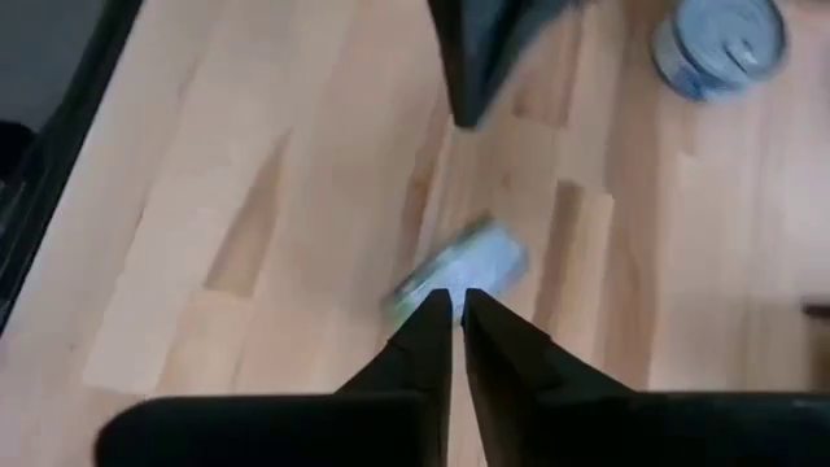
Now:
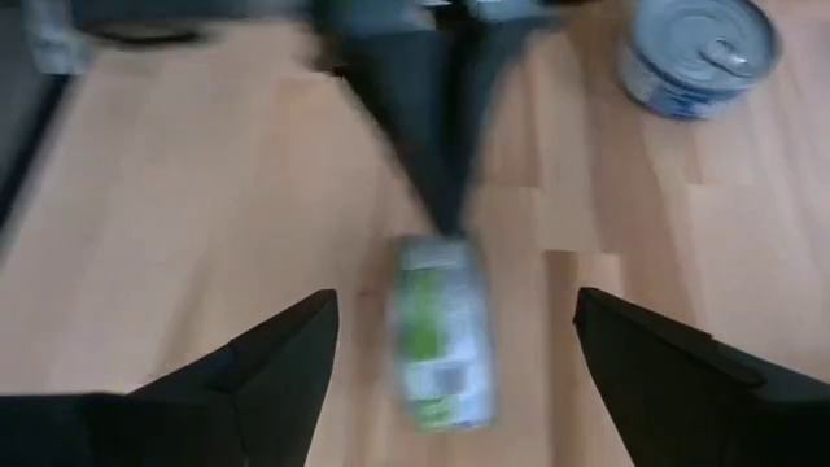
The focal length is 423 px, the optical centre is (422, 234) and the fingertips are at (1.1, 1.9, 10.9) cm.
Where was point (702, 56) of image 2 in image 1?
[725, 49]
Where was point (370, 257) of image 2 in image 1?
[425, 155]
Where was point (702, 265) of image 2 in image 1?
[673, 218]
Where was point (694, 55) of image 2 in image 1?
[719, 47]
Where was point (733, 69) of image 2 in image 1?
[744, 66]
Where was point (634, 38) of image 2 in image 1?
[677, 21]
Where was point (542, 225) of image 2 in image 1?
[561, 159]
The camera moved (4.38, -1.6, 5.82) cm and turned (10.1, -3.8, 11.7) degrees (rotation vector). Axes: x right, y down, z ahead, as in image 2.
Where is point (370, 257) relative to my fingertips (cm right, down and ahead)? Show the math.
In image 1: (425, 155)
Lens distortion: small
With the camera's turn undone = (425, 155) rotated by (-10.1, 3.8, -11.7) degrees = (444, 228)
Parallax in x = 444 - 370 = 74 px
Pixels from centre = 444 - 422 = 22 px
Depth = (focal length * move right - pixels from centre * move ahead) / parallax = (423 * 4.38 - 22 * 5.82) / 74 = (1852.74 - 128.04) / 74 = 1724.7 / 74 = 23.3 cm
Right of the camera = (x - centre x) * depth / focal length = (370 - 422) * 23.3 / 423 = -2.9 cm
Down from the camera = (y - centre y) * depth / focal length = (257 - 234) * 23.3 / 423 = 1.3 cm
From the fingertips = (right, down, depth) - fingertips = (-2.9, 1.3, 23.3) - (1.1, 1.9, 10.9) = (-4.0, -0.6, 12.4) cm
If I closed now, would that point be between the fingertips? no
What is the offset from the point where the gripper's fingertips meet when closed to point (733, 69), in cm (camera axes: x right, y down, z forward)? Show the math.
In image 1: (744, 66)
Lens distortion: small, but the point shifts too little to triangulate reliably
Estimated depth ~ 24.7 cm
Right of the camera ~ 18.4 cm
Down from the camera ~ -9.8 cm
From the fingertips = (right, down, depth) - fingertips = (18.4, -9.8, 24.7) - (1.1, 1.9, 10.9) = (17.3, -11.7, 13.8) cm
If I closed now, would that point be between the fingertips? no
